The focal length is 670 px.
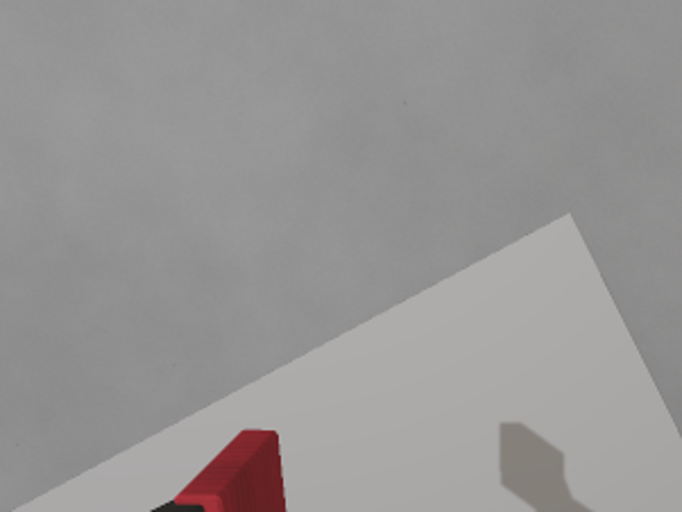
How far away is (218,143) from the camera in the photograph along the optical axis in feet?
0.731

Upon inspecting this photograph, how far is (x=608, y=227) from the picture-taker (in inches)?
7.80

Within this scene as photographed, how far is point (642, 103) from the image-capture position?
7.47 inches

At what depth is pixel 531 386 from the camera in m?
0.212

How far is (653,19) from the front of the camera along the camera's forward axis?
0.186 m

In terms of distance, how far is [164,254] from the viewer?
23.4cm

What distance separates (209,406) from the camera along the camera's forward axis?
9.47 inches
